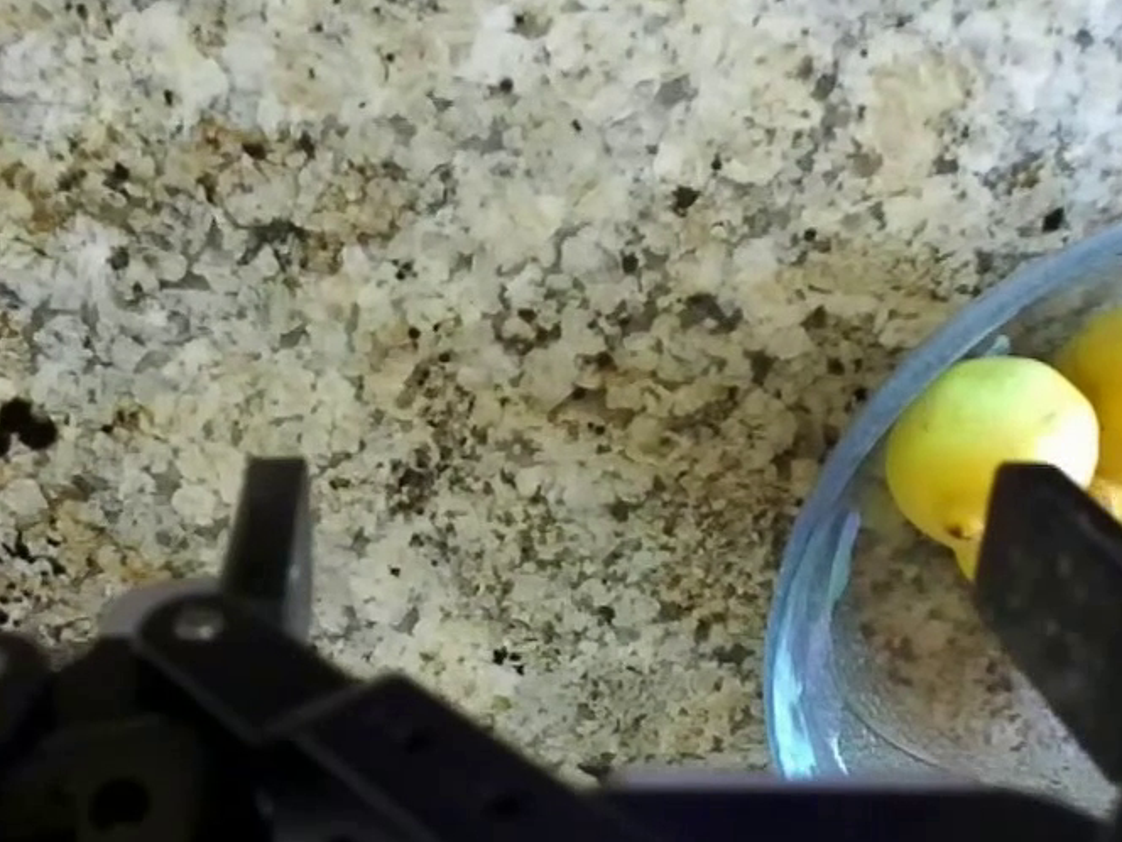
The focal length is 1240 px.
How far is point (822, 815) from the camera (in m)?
0.093
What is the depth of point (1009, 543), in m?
0.155
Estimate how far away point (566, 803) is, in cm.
8.5
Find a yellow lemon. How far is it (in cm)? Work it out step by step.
Location: (1001, 413)
Edges: (891, 491), (1079, 392)
Size in the image = sqrt((1079 - 891)^2 + (491 - 392)^2) = 212 px
True size ≈ 6.2 cm
Depth = focal length * true size / size in the image = 1240 * 6.2 / 212 = 36.3 cm
